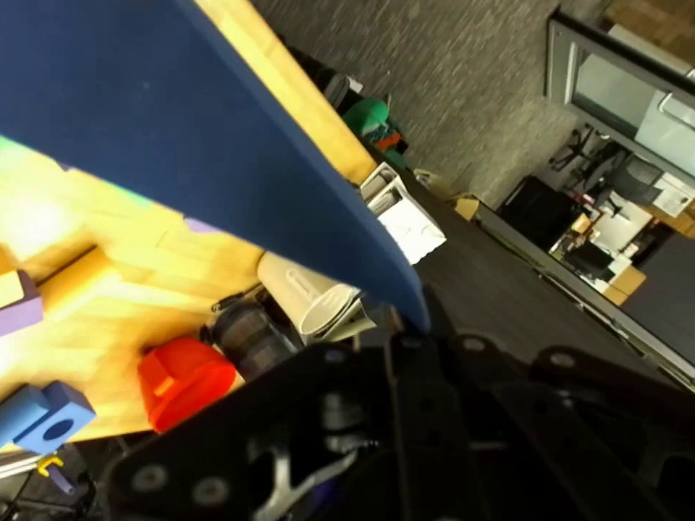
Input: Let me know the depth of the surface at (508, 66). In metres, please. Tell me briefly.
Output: 3.65 m from the camera.
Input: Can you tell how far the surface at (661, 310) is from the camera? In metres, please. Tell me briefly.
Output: The camera is 4.14 m from the surface at (661, 310).
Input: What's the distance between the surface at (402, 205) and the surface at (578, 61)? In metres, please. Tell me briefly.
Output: Estimated: 3.92 m.
